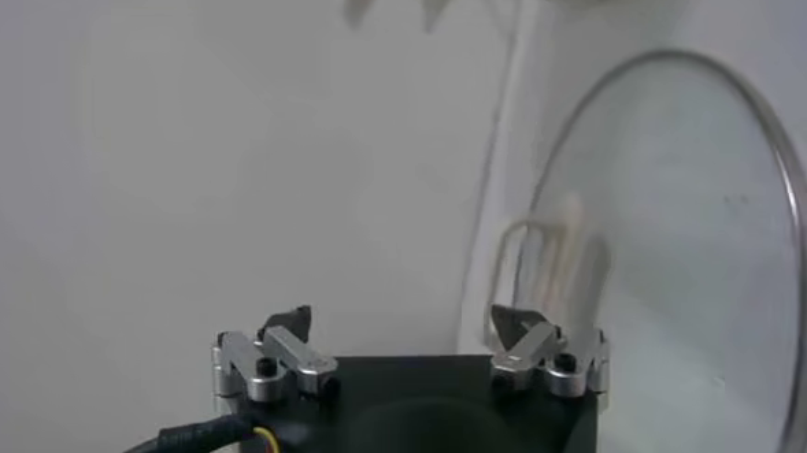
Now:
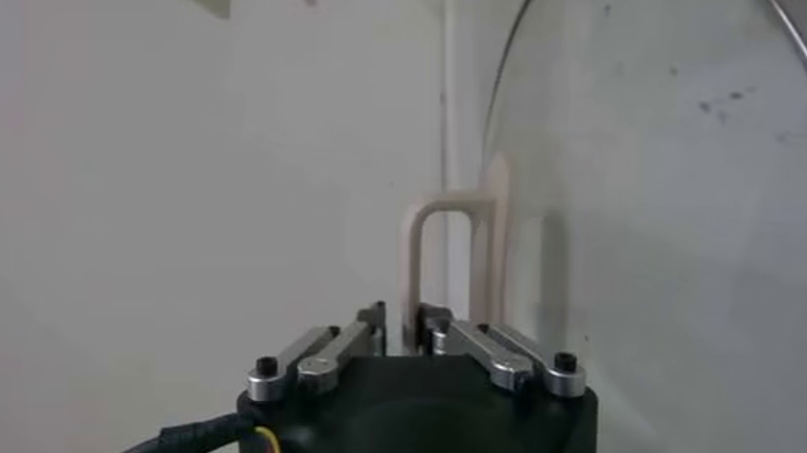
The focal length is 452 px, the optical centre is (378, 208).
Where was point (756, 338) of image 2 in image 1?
[725, 344]
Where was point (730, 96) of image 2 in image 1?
[743, 199]
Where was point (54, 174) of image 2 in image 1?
[139, 114]
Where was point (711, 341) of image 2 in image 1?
[697, 344]
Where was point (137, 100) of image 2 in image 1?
[227, 64]
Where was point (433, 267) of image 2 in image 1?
[456, 263]
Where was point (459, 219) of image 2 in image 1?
[492, 226]
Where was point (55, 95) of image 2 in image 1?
[154, 44]
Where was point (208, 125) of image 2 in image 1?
[285, 98]
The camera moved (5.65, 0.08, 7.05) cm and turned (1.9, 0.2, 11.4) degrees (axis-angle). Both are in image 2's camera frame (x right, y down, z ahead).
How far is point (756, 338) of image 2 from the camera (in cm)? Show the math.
Same point in image 1: (725, 344)
Lens distortion: small
With the camera's turn undone = (725, 344) rotated by (-1.9, -0.2, -11.4) degrees = (747, 288)
Disparity in y = 288 − 338 = -50 px
Pixels from centre = 288 − 208 = 80 px
Depth = (focal length × move down − pixels from centre × move ahead) ÷ disparity = (452 × 0.08 − 80 × 7.05) ÷ (-50) = (36.16 − 564) ÷ (-50) = -527.84 ÷ (-50) = 10.6 cm
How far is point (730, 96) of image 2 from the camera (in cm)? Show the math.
Same point in image 1: (743, 199)
Lens distortion: small
With the camera's turn undone = (743, 199) rotated by (-1.9, -0.2, -11.4) degrees = (732, 142)
Disparity in y = 142 − 96 = 46 px
Pixels from centre = 142 − 208 = -66 px
Depth = (focal length × move down − pixels from centre × move ahead) ÷ disparity = (452 × 0.08 − (-66) × 7.05) ÷ 46 = (36.16 − (-465.3)) ÷ 46 = 501.46 ÷ 46 = 10.9 cm
